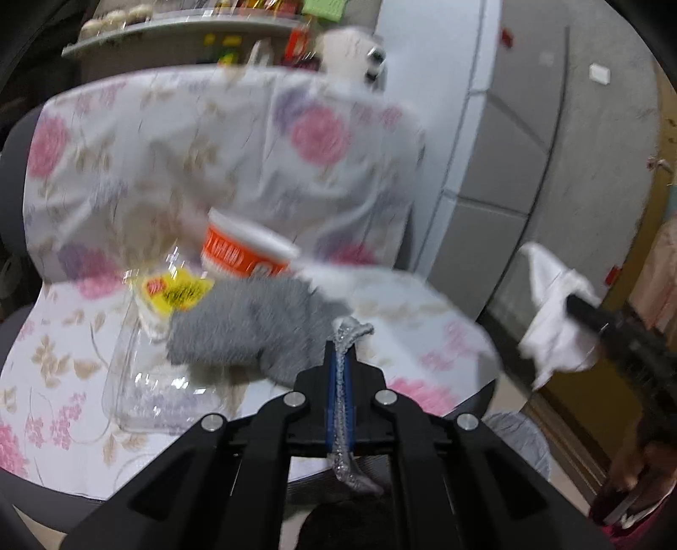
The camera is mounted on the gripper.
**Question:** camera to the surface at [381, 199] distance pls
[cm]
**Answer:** 47.6 cm from the camera.

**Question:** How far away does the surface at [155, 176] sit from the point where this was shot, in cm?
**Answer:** The depth is 28.5 cm.

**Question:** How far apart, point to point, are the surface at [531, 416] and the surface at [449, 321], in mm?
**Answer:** I'd say 841 mm.

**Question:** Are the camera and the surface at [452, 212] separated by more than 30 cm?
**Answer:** Yes

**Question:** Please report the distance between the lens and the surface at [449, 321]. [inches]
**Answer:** 14.9 in, roughly.

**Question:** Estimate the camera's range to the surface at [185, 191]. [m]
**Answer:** Looks like 0.323 m.

